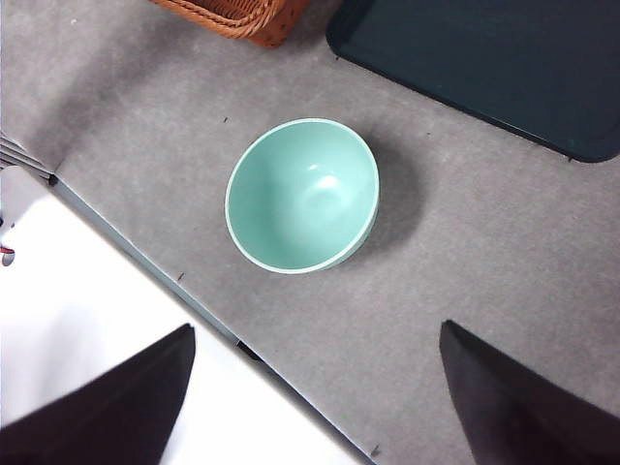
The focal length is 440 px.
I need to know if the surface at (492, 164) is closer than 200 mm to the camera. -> No
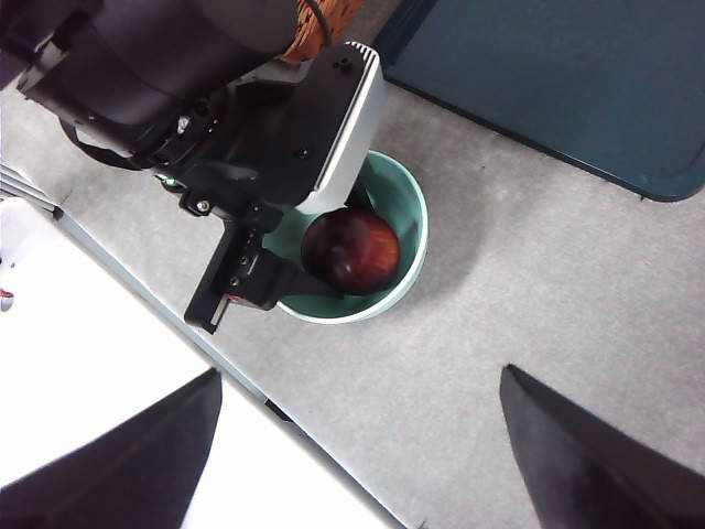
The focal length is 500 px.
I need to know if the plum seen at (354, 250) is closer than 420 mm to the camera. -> Yes
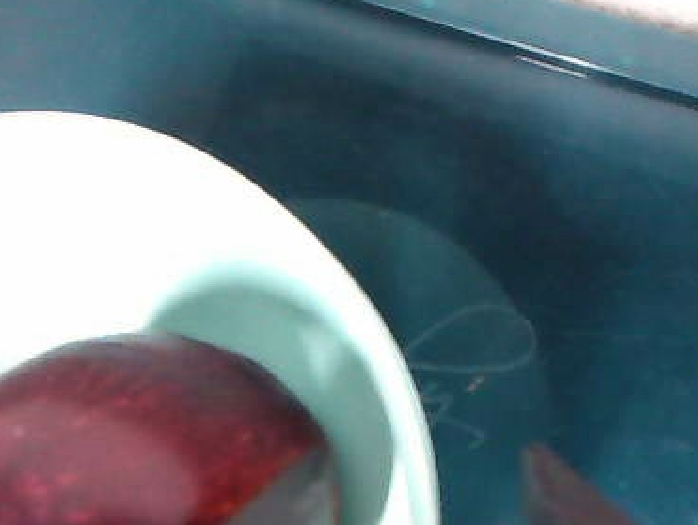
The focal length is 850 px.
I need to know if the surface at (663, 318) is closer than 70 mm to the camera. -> No
